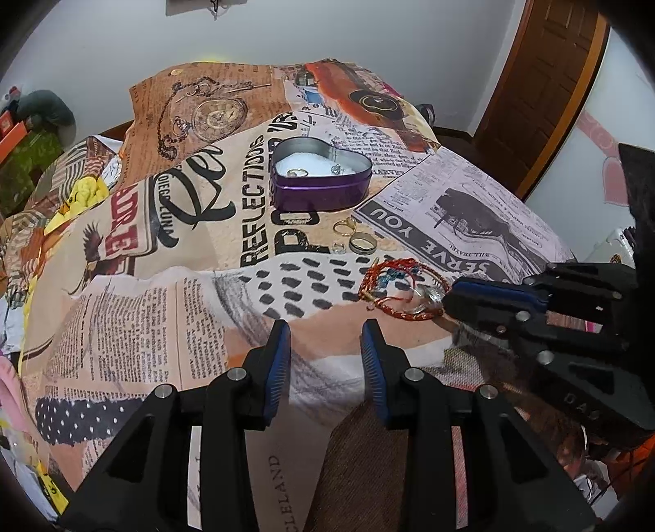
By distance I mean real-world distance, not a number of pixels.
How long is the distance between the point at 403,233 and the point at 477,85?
86.00 inches

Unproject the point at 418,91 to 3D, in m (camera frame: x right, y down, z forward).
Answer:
(0.651, -1.240, 1.417)

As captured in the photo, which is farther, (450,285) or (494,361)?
(450,285)

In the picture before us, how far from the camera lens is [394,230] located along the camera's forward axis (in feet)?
0.72

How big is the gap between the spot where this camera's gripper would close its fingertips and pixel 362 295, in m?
0.04

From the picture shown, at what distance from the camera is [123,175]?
1.288 feet

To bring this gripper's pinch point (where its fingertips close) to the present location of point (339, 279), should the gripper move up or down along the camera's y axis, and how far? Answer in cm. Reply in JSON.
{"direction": "up", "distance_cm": 2.4}

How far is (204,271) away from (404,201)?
0.20 m

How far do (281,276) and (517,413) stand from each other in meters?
0.15

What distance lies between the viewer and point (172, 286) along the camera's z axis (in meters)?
0.15

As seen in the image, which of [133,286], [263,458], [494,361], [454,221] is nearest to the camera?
[263,458]

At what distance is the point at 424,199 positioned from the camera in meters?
0.26

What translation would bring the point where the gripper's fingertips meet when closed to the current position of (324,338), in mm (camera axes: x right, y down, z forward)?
(-2, 6, 1)

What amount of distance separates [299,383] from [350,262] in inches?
3.83

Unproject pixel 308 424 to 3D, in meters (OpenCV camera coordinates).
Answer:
(-0.009, 0.078, 0.105)

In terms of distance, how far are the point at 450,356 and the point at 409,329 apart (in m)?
0.03

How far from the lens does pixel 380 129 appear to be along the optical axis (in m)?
0.36

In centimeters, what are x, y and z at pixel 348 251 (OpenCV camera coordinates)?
(1.5, -1.0, 19.3)

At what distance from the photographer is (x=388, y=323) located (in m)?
0.15

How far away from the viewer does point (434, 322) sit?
0.483 feet

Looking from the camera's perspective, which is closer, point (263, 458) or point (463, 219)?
point (263, 458)

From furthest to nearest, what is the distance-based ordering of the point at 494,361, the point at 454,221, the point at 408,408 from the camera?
the point at 454,221 > the point at 494,361 > the point at 408,408

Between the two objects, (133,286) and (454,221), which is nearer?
(133,286)

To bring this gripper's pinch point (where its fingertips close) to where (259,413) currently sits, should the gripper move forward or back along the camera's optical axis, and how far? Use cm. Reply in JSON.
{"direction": "back", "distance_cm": 6.6}

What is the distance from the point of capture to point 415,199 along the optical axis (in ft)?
0.83

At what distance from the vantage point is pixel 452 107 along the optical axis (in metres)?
1.58

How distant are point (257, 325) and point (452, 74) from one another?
6.839ft
